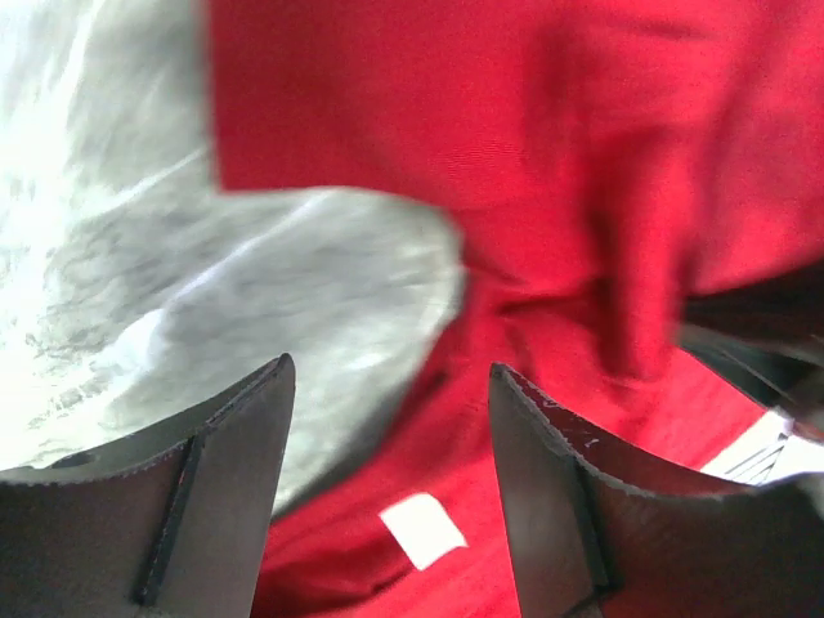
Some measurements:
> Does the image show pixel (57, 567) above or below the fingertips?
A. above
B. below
B
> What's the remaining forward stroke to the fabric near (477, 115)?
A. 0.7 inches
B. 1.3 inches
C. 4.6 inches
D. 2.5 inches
D
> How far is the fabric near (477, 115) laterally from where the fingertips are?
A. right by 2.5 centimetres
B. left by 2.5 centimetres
A
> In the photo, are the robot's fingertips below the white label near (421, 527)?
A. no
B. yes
A
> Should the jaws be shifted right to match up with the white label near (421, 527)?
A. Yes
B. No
A
